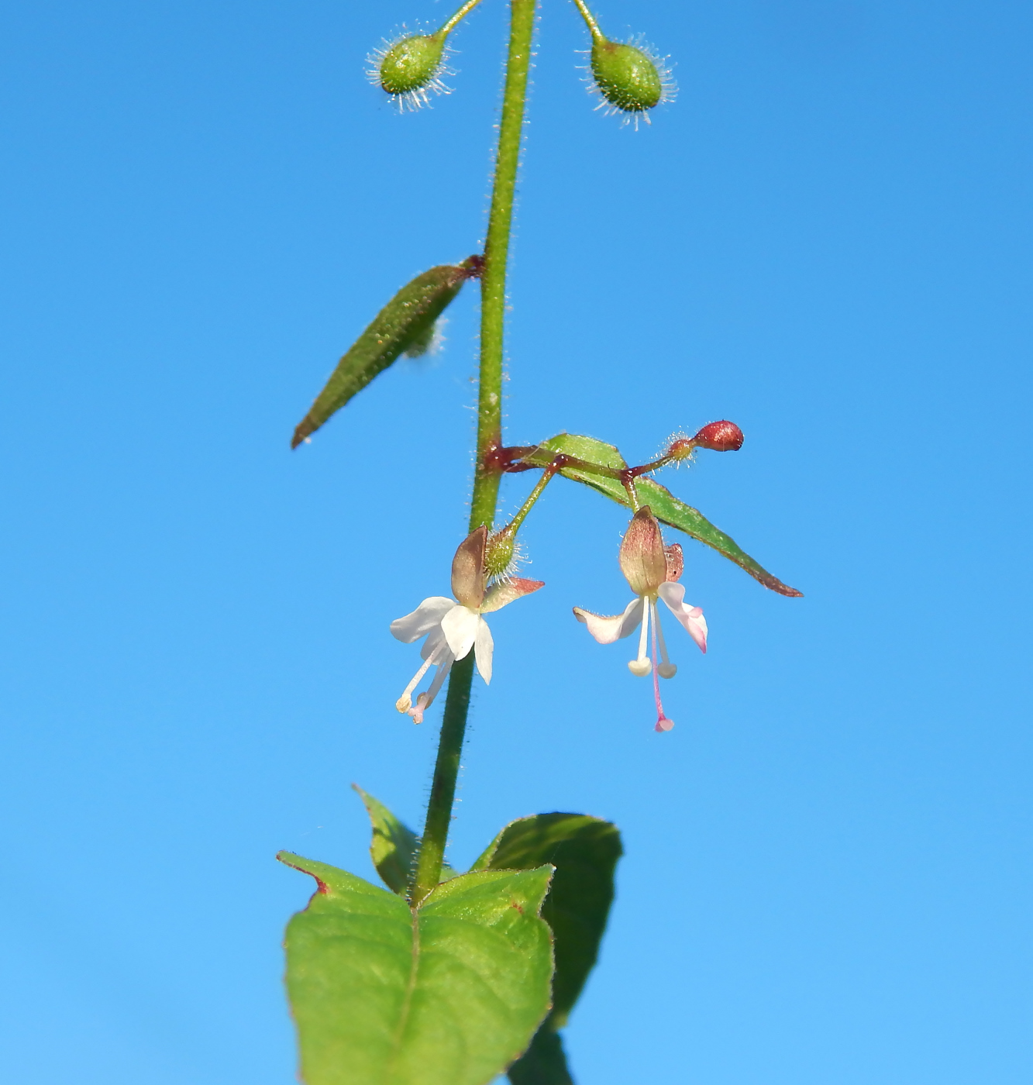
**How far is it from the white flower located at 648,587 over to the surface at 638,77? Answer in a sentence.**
As the crow flies, the white flower located at 648,587 to the surface at 638,77 is 20 mm.

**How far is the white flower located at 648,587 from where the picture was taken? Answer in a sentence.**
The range from the camera to the white flower located at 648,587 is 70 mm.

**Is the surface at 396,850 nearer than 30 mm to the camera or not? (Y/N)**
N

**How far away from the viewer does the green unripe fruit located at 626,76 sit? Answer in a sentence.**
The distance from the camera to the green unripe fruit located at 626,76 is 70 mm.

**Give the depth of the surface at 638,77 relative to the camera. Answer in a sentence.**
The camera sees the surface at 638,77 at a depth of 70 mm.

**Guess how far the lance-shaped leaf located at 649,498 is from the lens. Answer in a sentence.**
Relative to the camera, the lance-shaped leaf located at 649,498 sits at a depth of 71 mm.

